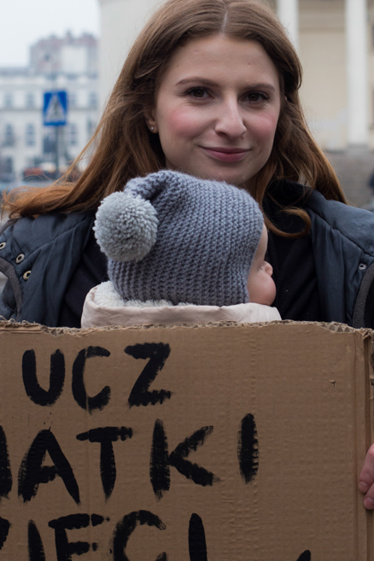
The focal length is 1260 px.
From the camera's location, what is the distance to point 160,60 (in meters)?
2.51

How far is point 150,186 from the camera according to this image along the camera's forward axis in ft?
6.83

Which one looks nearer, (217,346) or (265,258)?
(217,346)

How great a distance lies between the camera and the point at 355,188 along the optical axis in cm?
5117

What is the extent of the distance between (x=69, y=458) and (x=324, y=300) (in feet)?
1.92

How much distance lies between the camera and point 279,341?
6.66ft

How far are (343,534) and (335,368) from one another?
274 millimetres

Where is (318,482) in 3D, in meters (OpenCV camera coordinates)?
(0.21, 0.33, 2.07)

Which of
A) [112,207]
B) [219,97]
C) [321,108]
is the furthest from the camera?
[321,108]

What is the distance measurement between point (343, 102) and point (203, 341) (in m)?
61.9

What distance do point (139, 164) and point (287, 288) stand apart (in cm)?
44

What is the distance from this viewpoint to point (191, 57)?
2440 mm

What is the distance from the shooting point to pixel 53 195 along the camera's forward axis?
8.59ft

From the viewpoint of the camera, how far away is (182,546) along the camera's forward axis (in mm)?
2089

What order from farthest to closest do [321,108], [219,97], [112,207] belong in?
[321,108]
[219,97]
[112,207]

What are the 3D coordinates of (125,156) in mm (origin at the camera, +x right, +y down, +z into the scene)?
(-130, -259, 2619)

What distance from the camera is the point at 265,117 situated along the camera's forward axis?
2.42 meters

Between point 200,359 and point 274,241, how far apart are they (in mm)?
480

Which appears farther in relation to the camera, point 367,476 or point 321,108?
point 321,108

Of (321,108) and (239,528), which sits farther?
(321,108)

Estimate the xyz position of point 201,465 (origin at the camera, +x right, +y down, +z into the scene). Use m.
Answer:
(0.02, 0.30, 2.07)

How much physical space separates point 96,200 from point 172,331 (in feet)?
2.05

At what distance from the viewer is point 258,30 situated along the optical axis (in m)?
2.45
